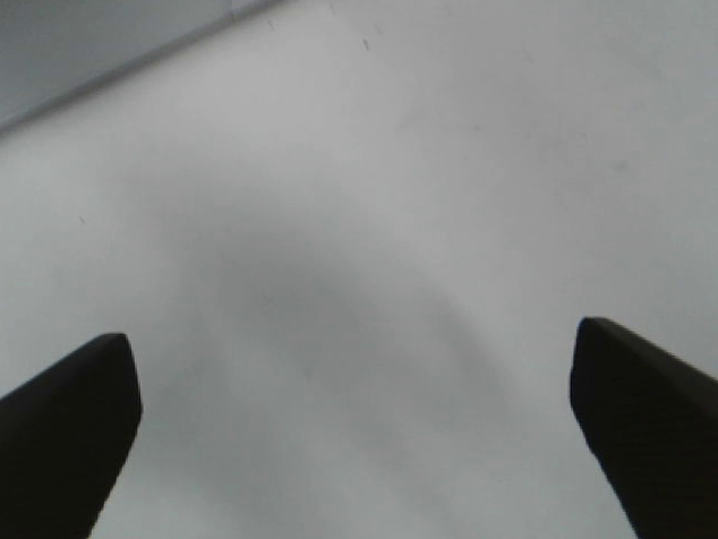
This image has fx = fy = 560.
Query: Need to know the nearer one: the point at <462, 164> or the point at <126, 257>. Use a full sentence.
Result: Weighing the point at <462, 164> against the point at <126, 257> for camera distance, the nearer is the point at <126, 257>.
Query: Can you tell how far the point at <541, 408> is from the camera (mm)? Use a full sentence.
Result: The scene depth at the point at <541, 408> is 251 mm.
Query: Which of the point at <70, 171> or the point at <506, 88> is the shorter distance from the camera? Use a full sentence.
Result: Out of the point at <70, 171> and the point at <506, 88>, closest to the camera is the point at <70, 171>.
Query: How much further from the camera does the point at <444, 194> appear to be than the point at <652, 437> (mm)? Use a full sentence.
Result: The point at <444, 194> is more remote from the camera than the point at <652, 437> by 179 mm.
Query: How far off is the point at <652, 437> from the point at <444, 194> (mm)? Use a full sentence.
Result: The actual distance between the point at <444, 194> and the point at <652, 437> is close to 191 mm.
